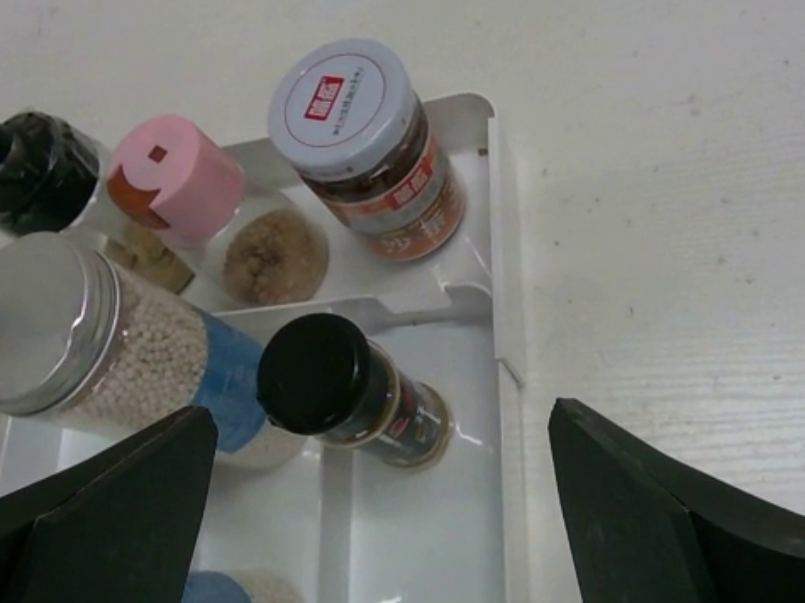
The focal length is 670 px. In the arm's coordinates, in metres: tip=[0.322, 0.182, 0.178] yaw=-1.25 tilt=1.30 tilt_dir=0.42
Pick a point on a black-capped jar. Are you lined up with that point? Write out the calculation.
Black-capped jar: at (329, 385)
Spot straight below the gripper: (508, 503)
Gap right in the picture ≈ -0.036 m
Gap up in the picture ≈ 0.027 m
Picture right, in the arm's axes = (cos(yaw), sin(yaw)) = (cos(-1.25), sin(-1.25)) = (0.315, -0.949)
Picture up, in the arm's axes = (-sin(yaw), cos(yaw)) = (0.949, 0.315)
Move = gap right × picture right + gap up × picture up = -0.036 × (0.315, -0.949) + 0.027 × (0.949, 0.315) = (0.014, 0.043) m
Goal = tip + move = (0.322, 0.182) + (0.014, 0.043) = (0.336, 0.225) m
Length of the move = √(0.014² + 0.043²) = 0.045 m
Lined up (within 0.02 m)? 0.045 ≥ 0.02, so no
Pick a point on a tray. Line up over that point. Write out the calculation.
Tray: at (409, 563)
Spot straight below the gripper: (508, 503)
Gap right in the picture ≈ -0.051 m
Gap up in the picture ≈ -0.019 m
Picture right, in the arm's axes = (cos(yaw), sin(yaw)) = (cos(-1.25), sin(-1.25)) = (0.315, -0.949)
Picture up, in the arm's axes = (-sin(yaw), cos(yaw)) = (0.949, 0.315)
Move = gap right × picture right + gap up × picture up = -0.051 × (0.315, -0.949) + (-0.019) × (0.949, 0.315) = (-0.034, 0.042) m
Goal = tip + move = (0.322, 0.182) + (-0.034, 0.042) = (0.288, 0.224) m
Length of the move = √((-0.034)² + 0.042²) = 0.054 m
Already lined up (within 0.02 m)? 0.054 ≥ 0.02, so no
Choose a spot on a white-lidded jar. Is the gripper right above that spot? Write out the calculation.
White-lidded jar: at (349, 122)
Spot straight below the gripper: (508, 503)
Gap right in the picture ≈ -0.035 m
Gap up in the picture ≈ 0.137 m
Picture right, in the arm's axes = (cos(yaw), sin(yaw)) = (cos(-1.25), sin(-1.25)) = (0.315, -0.949)
Picture up, in the arm's axes = (-sin(yaw), cos(yaw)) = (0.949, 0.315)
Move = gap right × picture right + gap up × picture up = -0.035 × (0.315, -0.949) + 0.137 × (0.949, 0.315) = (0.119, 0.076) m
Goal = tip + move = (0.322, 0.182) + (0.119, 0.076) = (0.441, 0.258) m
Length of the move = √(0.119² + 0.076²) = 0.141 m
Lined up (within 0.02 m)? 0.141 ≥ 0.02, so no
